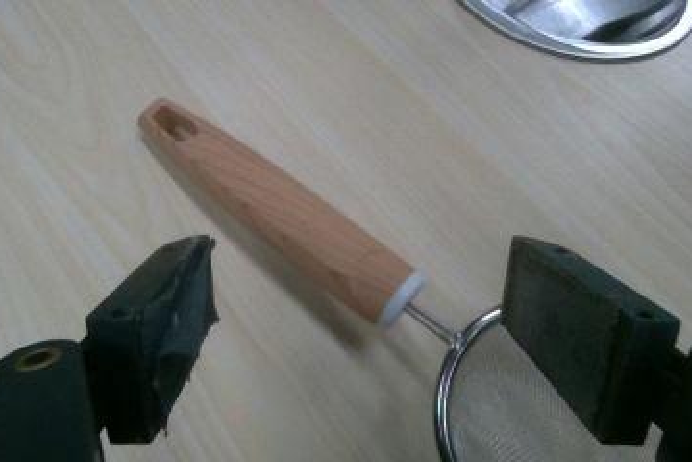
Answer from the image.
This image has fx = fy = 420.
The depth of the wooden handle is 12.4 cm.
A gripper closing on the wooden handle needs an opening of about 2.1 cm.
